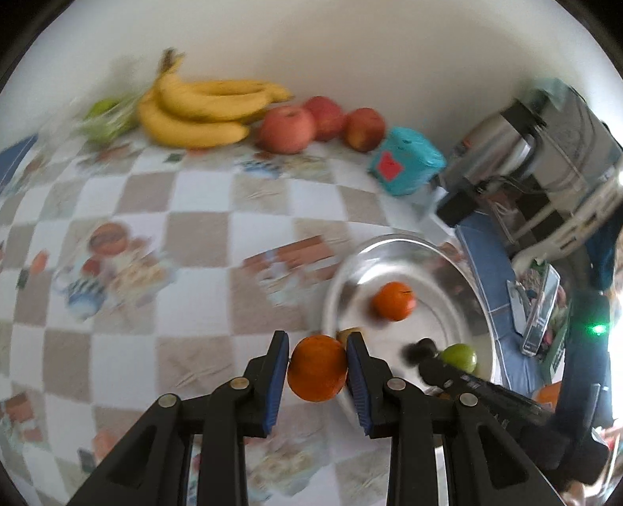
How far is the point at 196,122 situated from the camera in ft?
0.843

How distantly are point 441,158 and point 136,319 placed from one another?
427 mm

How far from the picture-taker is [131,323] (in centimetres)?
15.6

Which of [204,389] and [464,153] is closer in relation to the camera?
[204,389]

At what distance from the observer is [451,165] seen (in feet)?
1.346

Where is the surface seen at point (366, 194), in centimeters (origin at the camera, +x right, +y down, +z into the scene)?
(7.7, -8.3, 33.1)

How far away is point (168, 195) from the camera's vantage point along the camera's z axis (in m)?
0.226

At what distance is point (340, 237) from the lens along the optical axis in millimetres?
272

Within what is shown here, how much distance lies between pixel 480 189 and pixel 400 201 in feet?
0.420

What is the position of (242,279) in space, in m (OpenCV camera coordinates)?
(-0.062, 0.023, 0.210)

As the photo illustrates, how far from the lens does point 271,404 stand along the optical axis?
69 millimetres

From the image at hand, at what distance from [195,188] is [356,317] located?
0.218 meters

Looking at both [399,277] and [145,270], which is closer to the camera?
[145,270]

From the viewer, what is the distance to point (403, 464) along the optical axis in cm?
3.8

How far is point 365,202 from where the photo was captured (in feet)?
1.047

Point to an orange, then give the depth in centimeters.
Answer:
(317, 367), 10.3 centimeters

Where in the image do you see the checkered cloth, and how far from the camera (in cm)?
(200, 233), 21.8 cm

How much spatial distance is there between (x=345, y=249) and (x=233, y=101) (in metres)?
0.233

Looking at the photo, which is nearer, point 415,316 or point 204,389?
point 204,389
